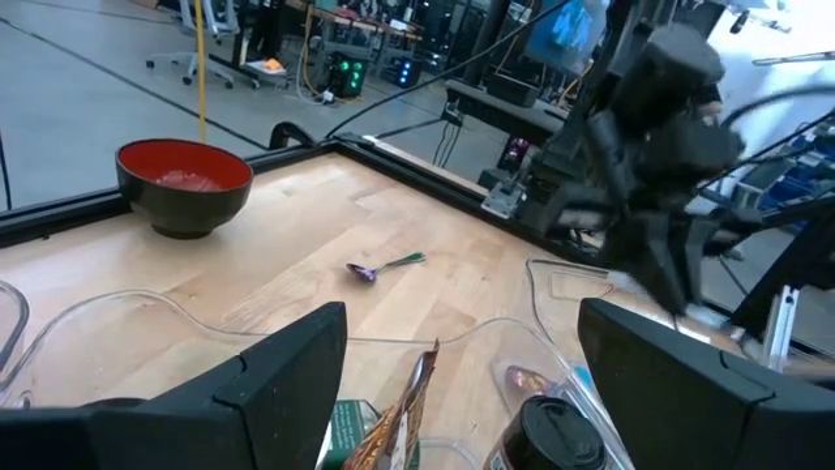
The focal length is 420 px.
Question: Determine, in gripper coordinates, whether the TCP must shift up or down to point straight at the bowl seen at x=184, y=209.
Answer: down

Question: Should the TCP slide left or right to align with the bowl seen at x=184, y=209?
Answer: left

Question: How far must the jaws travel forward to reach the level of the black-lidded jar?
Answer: approximately 2.1in

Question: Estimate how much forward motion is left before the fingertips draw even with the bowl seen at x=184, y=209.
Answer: approximately 9.9in

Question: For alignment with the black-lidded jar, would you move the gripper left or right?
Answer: right

